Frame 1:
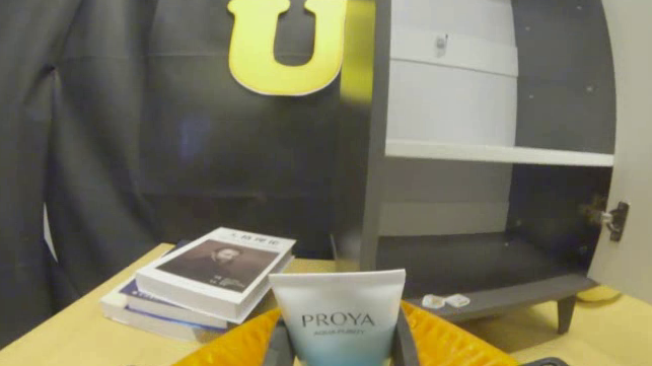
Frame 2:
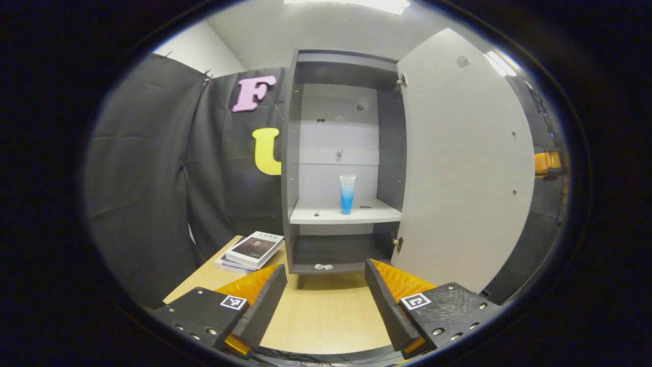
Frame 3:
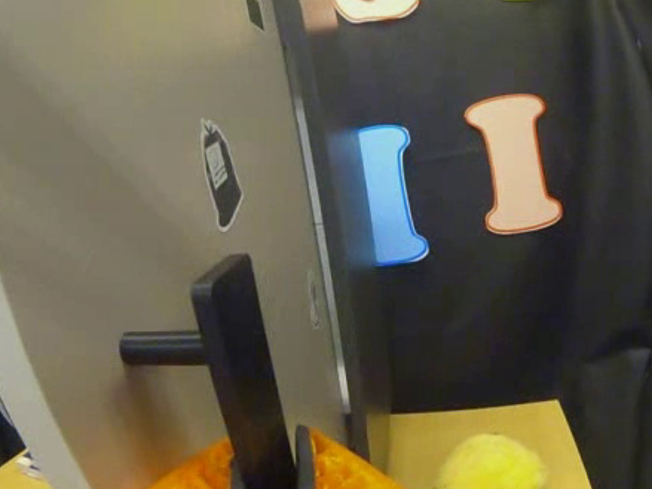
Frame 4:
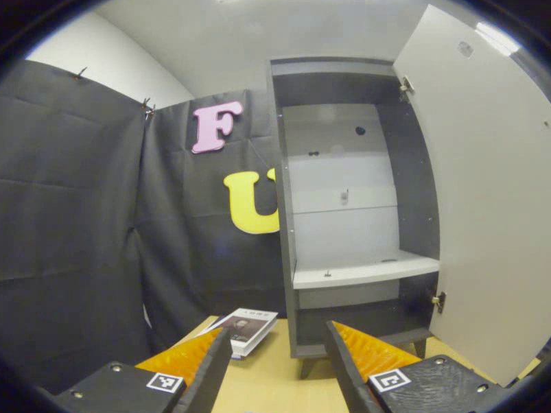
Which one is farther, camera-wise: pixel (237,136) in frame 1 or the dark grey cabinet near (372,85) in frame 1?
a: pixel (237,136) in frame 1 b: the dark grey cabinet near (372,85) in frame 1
a

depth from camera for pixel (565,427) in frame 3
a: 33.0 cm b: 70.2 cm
b

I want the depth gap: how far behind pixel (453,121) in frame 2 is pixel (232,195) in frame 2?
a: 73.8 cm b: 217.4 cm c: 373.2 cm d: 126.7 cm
a

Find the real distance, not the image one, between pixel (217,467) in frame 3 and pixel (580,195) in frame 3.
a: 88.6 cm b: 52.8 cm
a

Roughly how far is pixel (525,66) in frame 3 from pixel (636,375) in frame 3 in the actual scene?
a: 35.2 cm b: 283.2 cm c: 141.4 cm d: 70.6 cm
d

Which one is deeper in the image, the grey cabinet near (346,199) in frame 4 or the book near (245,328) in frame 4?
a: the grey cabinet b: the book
a

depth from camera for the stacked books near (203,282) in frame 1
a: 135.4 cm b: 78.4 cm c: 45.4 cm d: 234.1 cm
c

